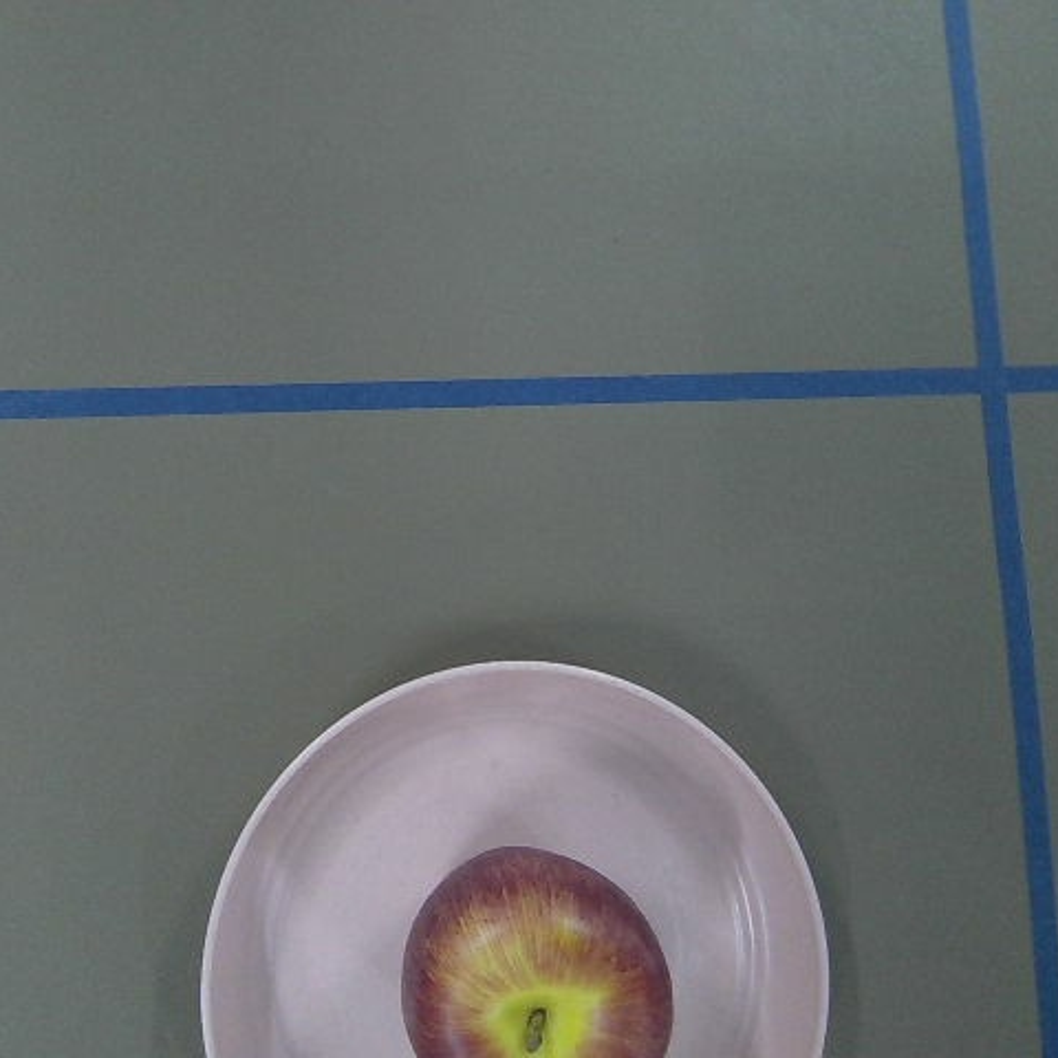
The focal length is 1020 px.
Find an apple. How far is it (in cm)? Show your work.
Location: (532, 957)
Endpoints: (404, 952), (662, 952)
Span in the image = 662 - 404 = 258 px
Real span ≈ 7.3 cm
Depth = focal length · real span / span in the image = 1020 · 7.3 / 258 = 28.9 cm
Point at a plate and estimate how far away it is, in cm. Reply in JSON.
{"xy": [545, 754], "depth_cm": 35.1}
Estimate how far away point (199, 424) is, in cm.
35.9
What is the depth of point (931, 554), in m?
0.373
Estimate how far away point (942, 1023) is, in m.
0.358
